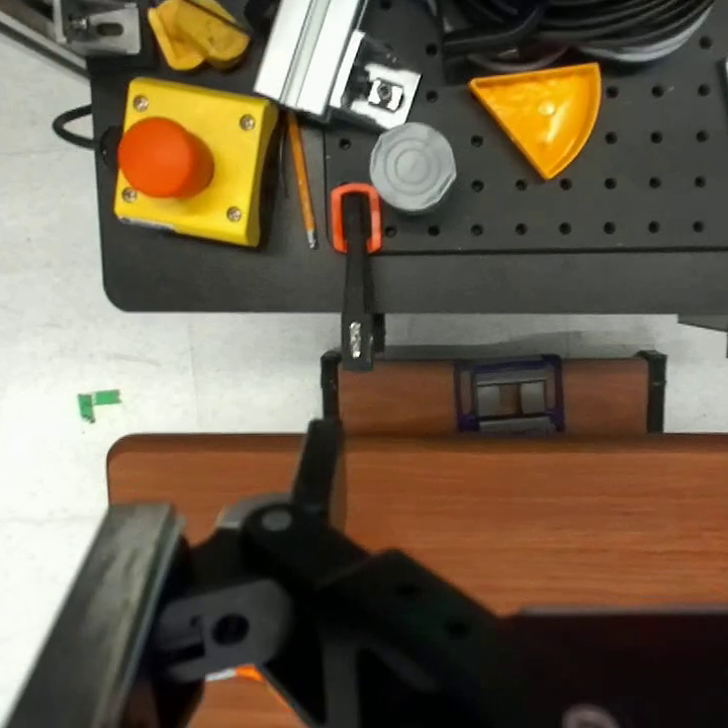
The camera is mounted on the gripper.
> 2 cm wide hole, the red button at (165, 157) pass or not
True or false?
false
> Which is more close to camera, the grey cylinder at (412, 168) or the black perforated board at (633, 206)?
the grey cylinder
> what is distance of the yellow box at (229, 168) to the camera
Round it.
approximately 15 in
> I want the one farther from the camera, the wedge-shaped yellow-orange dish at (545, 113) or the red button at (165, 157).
the wedge-shaped yellow-orange dish
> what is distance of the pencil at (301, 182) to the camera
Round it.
approximately 17 in
